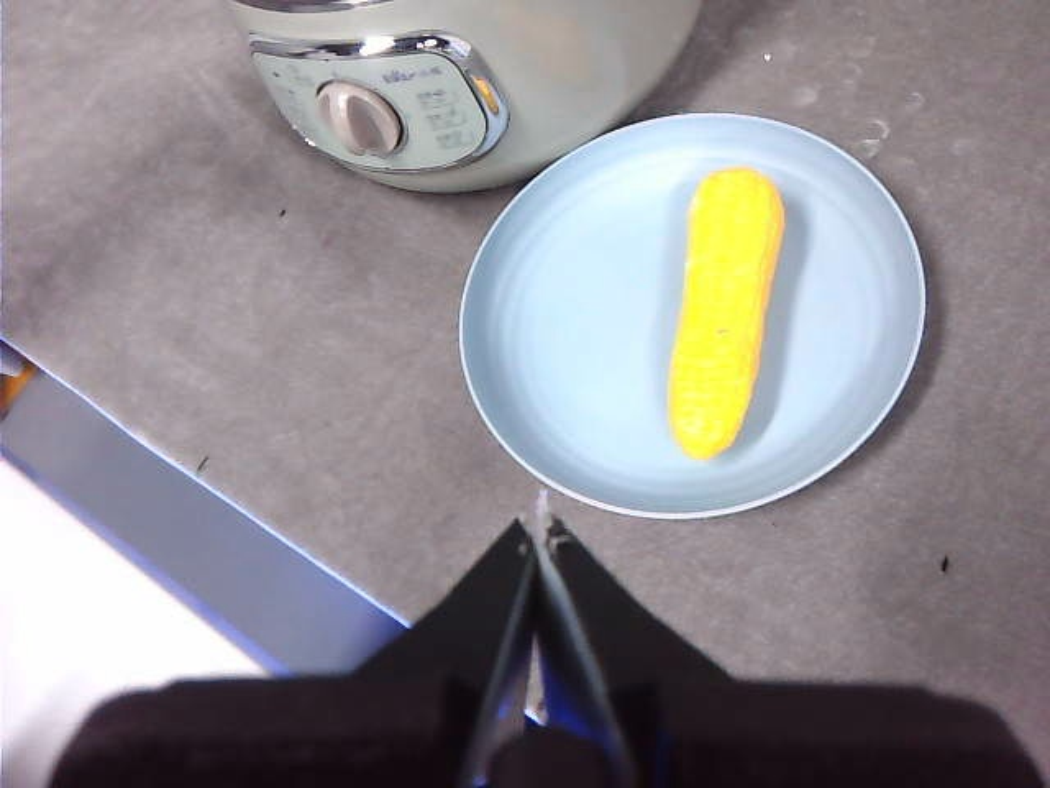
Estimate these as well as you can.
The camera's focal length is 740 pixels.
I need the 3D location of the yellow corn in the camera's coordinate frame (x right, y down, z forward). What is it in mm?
(85, -77, 315)
